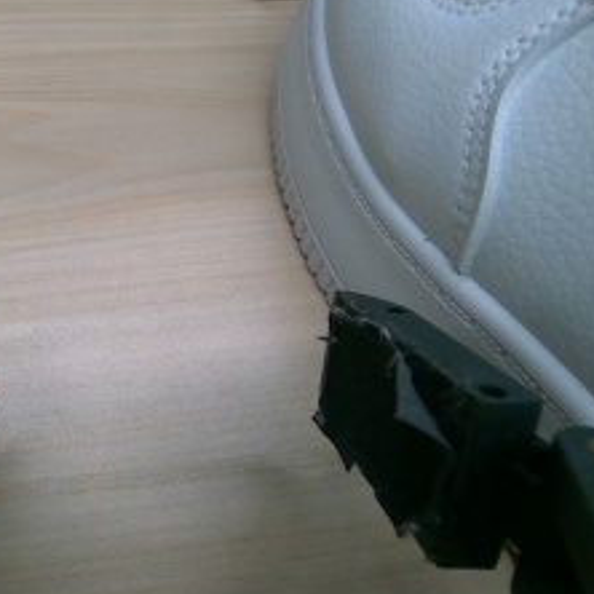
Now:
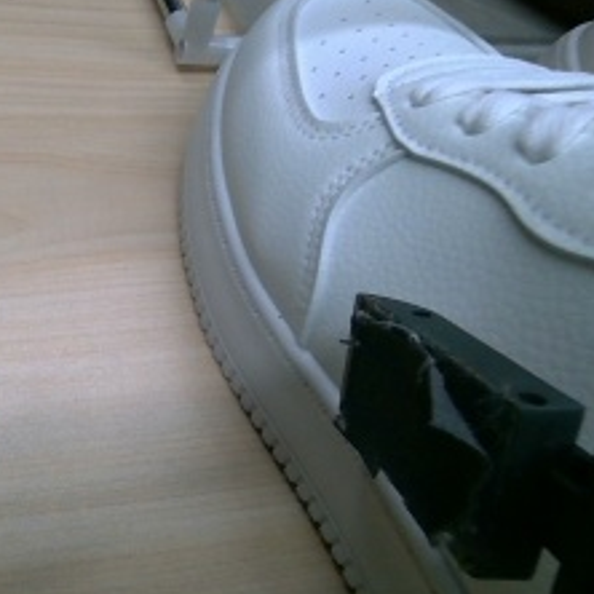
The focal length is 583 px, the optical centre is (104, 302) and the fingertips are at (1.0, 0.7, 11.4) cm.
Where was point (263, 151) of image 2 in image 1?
[391, 42]
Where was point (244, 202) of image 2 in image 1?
[368, 107]
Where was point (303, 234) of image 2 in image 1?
[460, 129]
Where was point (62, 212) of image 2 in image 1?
[136, 150]
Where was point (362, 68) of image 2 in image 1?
out of view
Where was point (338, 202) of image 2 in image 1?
[510, 82]
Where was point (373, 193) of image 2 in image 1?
[563, 64]
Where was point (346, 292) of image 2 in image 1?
[526, 195]
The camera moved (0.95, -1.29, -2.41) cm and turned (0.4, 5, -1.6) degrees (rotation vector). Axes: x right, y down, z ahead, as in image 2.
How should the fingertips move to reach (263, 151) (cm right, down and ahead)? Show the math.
In image 1: (391, 42)
Lens distortion: small
Without the rotation = (391, 42) rotated by (-0.4, -5, 1.6) degrees = (336, 64)
Shift in y = 64 - 151 = -87 px
Pixels from centre = 64 - 302 = -238 px
Depth = (focal length × move down - pixels from centre × move ahead) / shift = (583 × (-1.29) - (-238) × (-2.41)) / (-87) = (-752.07 - 573.58) / (-87) = -1325.65 / (-87) = 15.2 cm
Right of the camera = (x - centre x) × depth / focal length = (263 - 104) × 15.2 / 583 = 4.1 cm
Down from the camera = (y - centre y) × depth / focal length = (151 - 302) × 15.2 / 583 = -3.9 cm
From the fingertips = (right, down, depth) - fingertips = (4.1, -3.9, 15.2) - (1.0, 0.7, 11.4) = (3.1, -4.6, 3.8) cm
Between the fingers? no
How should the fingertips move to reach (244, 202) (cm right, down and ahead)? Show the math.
In image 1: (368, 107)
Lens distortion: small
Without the rotation = (368, 107) rotated by (-0.4, -5, 1.6) degrees = (313, 125)
Shift in y = 125 - 202 = -77 px
Pixels from centre = 125 - 302 = -177 px
Depth = (focal length × move down - pixels from centre × move ahead) / shift = (583 × (-1.29) - (-177) × (-2.41)) / (-77) = (-752.07 - 426.57) / (-77) = -1178.64 / (-77) = 15.3 cm
Right of the camera = (x - centre x) × depth / focal length = (244 - 104) × 15.3 / 583 = 3.7 cm
Down from the camera = (y - centre y) × depth / focal length = (202 - 302) × 15.3 / 583 = -2.6 cm
From the fingertips = (right, down, depth) - fingertips = (3.7, -2.6, 15.3) - (1.0, 0.7, 11.4) = (2.7, -3.3, 3.9) cm
Between the fingers? no
